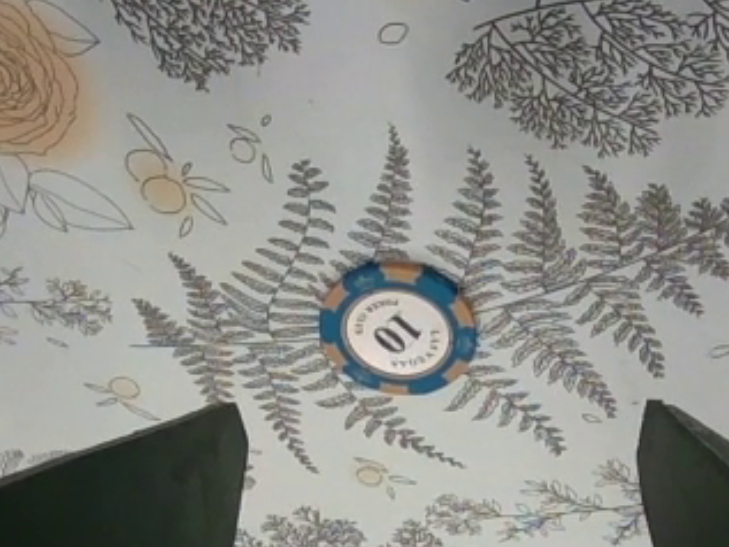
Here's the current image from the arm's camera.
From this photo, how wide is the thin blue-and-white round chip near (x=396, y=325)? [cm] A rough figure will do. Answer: 4 cm
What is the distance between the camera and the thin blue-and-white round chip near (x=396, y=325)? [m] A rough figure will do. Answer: 0.22 m
